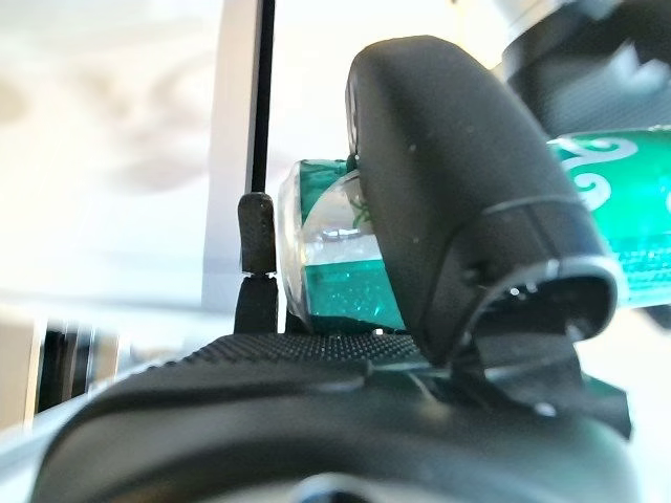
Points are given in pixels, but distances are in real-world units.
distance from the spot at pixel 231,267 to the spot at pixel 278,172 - 10 cm
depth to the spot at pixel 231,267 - 30 cm
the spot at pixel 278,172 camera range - 29 cm
